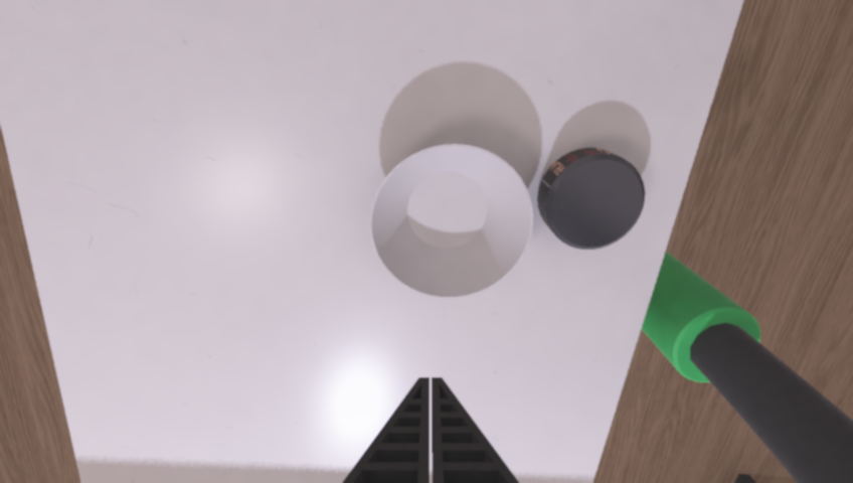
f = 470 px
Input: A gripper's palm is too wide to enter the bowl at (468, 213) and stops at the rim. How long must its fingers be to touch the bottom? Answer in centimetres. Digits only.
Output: 4.1
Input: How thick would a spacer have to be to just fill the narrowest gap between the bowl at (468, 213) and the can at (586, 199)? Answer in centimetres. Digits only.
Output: 2.0
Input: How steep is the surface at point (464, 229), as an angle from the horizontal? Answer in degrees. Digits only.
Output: 0
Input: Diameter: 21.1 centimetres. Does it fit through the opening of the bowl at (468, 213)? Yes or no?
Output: no
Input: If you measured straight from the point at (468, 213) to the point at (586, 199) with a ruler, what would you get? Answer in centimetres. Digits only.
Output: 10.2
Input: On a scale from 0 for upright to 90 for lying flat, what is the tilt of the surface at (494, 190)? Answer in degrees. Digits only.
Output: 38
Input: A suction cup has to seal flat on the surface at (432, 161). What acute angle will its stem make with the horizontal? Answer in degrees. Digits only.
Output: 36
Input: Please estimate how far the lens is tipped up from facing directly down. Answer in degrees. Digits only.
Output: 22
